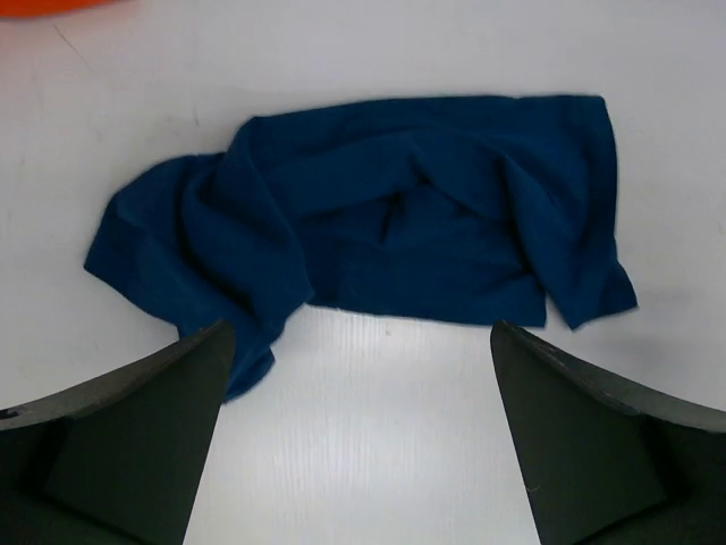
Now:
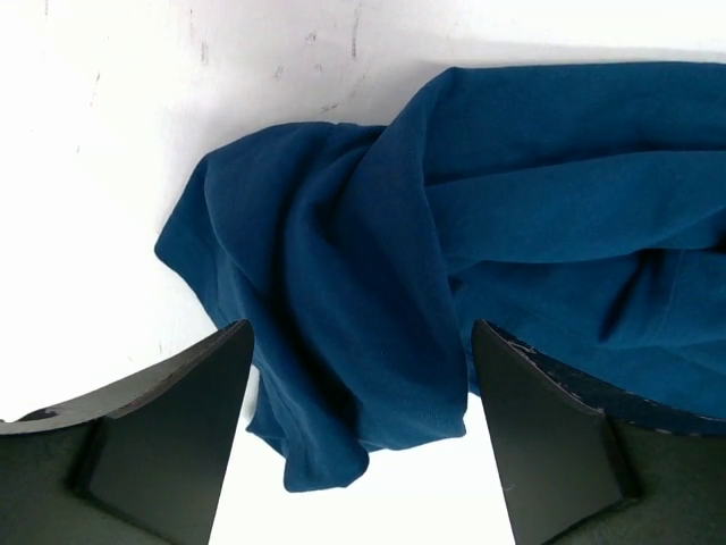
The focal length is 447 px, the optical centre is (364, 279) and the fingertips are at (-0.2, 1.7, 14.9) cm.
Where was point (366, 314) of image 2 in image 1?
[242, 233]
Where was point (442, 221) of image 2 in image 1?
[273, 189]
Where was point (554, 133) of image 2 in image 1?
[318, 138]
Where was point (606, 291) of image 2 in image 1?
[376, 221]
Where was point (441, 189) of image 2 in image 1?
[266, 172]
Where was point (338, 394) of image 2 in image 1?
[239, 296]
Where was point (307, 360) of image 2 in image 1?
[215, 283]
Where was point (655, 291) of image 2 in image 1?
[400, 214]
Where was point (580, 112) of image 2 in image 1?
[328, 128]
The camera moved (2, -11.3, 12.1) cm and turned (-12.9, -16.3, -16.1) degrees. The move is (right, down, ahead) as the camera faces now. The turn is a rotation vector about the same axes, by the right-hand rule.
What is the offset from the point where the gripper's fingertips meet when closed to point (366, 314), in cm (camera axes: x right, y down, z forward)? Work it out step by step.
In image 1: (242, 233)
Lens distortion: small
With the camera's turn undone = (242, 233) rotated by (12.9, 16.3, 16.1) degrees = (400, 115)
Shift in y = 115 - 314 = -199 px
Pixels from centre = 115 - 279 = -164 px
Depth = (focal length · move down - pixels from centre · move ahead) / shift = (447 · (-11.3) - (-164) · 12.1) / (-199) = (-5051.1 - (-1984.4)) / (-199) = -3066.7 / (-199) = 15.4 cm
Right of the camera = (x - centre x) · depth / focal length = (366 - 364) · 15.4 / 447 = 0.1 cm
Down from the camera = (y - centre y) · depth / focal length = (314 - 279) · 15.4 / 447 = 1.2 cm
From the fingertips = (right, down, depth) - fingertips = (0.1, 1.2, 15.4) - (-0.2, 1.7, 14.9) = (0.3, -0.5, 0.5) cm
Between the fingers? maybe
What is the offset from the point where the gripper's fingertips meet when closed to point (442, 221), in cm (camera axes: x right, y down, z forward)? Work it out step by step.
In image 1: (273, 189)
Lens distortion: small
With the camera's turn undone = (273, 189) rotated by (12.9, 16.3, 16.1) degrees = (444, 74)
Shift in y = 74 - 221 = -147 px
Pixels from centre = 74 - 279 = -205 px
Depth = (focal length · move down - pixels from centre · move ahead) / shift = (447 · (-11.3) - (-205) · 12.1) / (-147) = (-5051.1 - (-2480.5)) / (-147) = -2570.6 / (-147) = 17.5 cm
Right of the camera = (x - centre x) · depth / focal length = (442 - 364) · 17.5 / 447 = 3.1 cm
Down from the camera = (y - centre y) · depth / focal length = (221 - 279) · 17.5 / 447 = -2.3 cm
From the fingertips = (right, down, depth) - fingertips = (3.1, -2.3, 17.5) - (-0.2, 1.7, 14.9) = (3.3, -4.0, 2.6) cm
Between the fingers? no
